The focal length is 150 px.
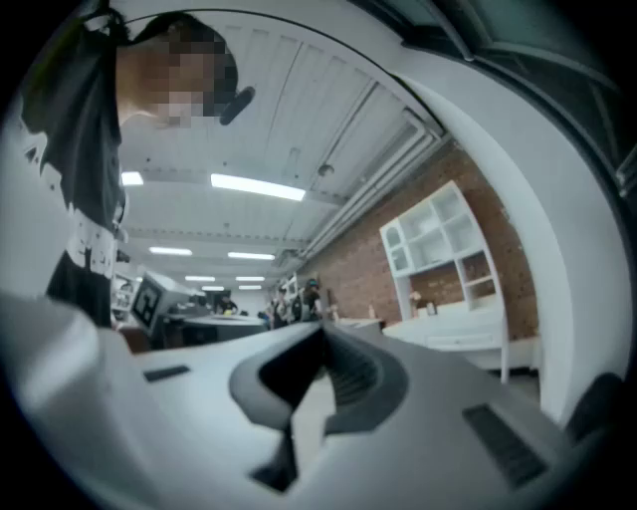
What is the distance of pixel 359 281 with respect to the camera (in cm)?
259.3

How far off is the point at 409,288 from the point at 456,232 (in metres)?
0.85

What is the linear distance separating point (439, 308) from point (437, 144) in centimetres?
187.5

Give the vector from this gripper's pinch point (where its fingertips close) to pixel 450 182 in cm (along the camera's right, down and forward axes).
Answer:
(118.2, -68.3, 96.5)

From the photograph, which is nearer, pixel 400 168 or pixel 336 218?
pixel 400 168

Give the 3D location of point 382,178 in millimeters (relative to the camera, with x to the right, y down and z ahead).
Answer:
(785, -963, 1819)

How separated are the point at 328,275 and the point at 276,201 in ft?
6.72

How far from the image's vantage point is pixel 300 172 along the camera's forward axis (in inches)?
79.40

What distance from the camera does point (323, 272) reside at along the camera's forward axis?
3.78 m

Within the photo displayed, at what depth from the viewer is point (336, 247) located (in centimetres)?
331.5

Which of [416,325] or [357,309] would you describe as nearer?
[416,325]

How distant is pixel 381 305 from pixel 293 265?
3394 mm

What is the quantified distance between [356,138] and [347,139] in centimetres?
11.6

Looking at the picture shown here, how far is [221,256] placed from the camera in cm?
405.0

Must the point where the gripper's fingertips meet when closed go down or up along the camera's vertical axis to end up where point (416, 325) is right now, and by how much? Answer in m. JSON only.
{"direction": "down", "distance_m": 0.638}

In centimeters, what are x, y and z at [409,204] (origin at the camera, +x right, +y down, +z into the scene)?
(113.2, -60.6, 177.8)

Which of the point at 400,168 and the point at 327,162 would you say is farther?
the point at 327,162

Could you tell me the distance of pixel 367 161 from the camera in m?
1.96

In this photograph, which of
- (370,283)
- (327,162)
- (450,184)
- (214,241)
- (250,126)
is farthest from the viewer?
(214,241)

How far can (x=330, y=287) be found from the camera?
11.318 ft

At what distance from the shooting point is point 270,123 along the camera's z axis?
127.2 cm

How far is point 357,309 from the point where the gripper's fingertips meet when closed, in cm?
275.0

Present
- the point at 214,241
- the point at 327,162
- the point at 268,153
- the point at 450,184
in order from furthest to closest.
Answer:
the point at 214,241, the point at 327,162, the point at 268,153, the point at 450,184

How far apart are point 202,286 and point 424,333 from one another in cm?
626.2

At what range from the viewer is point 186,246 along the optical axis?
311.6 centimetres

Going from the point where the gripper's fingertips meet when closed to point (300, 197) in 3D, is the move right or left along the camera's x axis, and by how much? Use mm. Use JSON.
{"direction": "left", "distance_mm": 328}

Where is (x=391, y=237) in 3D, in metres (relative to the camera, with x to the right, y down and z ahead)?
(0.807, -0.152, 1.692)
